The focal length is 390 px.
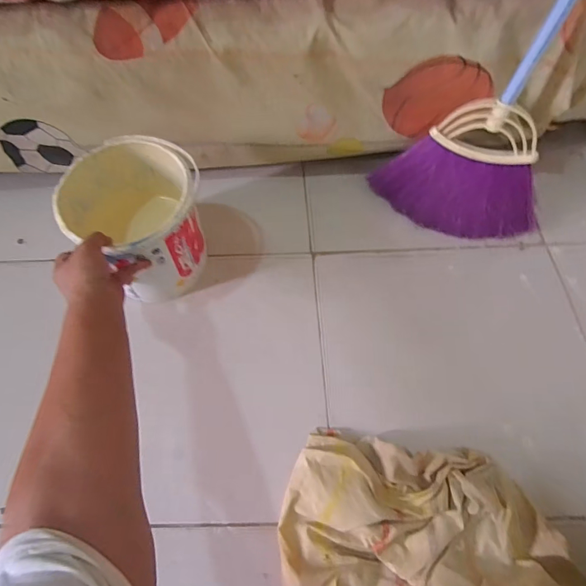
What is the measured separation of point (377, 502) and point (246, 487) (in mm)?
176

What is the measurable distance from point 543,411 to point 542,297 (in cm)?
18.9

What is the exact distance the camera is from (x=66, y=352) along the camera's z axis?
341 millimetres

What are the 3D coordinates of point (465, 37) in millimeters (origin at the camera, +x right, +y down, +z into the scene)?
(225, -339, 533)

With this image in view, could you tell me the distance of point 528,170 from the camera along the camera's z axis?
641 mm

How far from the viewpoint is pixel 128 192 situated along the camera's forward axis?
2.078 feet

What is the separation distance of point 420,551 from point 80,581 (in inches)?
16.23

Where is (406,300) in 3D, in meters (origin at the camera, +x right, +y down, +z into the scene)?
(0.189, 0.011, 0.685)

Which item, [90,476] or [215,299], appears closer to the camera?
[90,476]

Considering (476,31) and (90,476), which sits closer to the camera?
(90,476)

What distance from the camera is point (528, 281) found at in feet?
2.274

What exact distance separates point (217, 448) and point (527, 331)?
0.515 m

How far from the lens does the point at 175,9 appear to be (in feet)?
1.687

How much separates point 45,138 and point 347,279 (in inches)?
22.68

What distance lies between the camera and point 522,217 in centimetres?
69.4

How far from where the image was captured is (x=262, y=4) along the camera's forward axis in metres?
0.518

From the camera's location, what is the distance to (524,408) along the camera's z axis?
60.9 centimetres

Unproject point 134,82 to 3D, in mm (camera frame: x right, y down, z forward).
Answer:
(-241, -320, 559)

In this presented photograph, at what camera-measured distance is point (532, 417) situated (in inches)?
23.70

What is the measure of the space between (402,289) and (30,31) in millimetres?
693

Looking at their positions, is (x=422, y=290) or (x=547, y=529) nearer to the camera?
(x=547, y=529)
